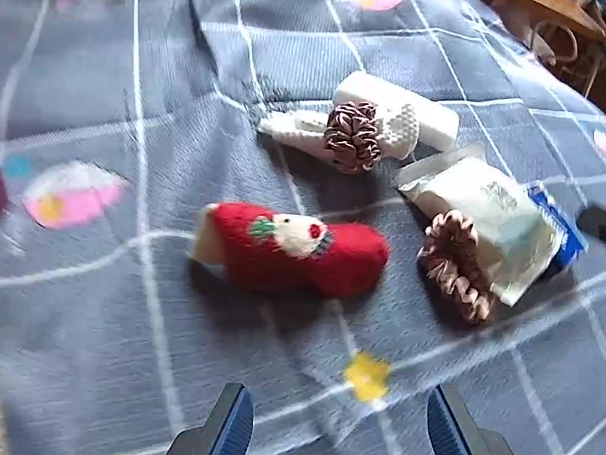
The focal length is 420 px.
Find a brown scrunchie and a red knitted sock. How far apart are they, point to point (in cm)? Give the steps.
Brown scrunchie: pixel (448, 255), depth ≈ 26.0 cm
Red knitted sock: pixel (270, 252), depth ≈ 20.4 cm
Gap across the image ≈ 10.3 cm
Depth gap = 26.0 - 20.4 = 5.6 cm
Total distance = √(gap across the image² + depth gap²) = √(10.3² + 5.6²) = 11.7 cm
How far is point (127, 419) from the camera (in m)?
0.169
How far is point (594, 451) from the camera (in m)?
0.241
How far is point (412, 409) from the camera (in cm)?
21.9
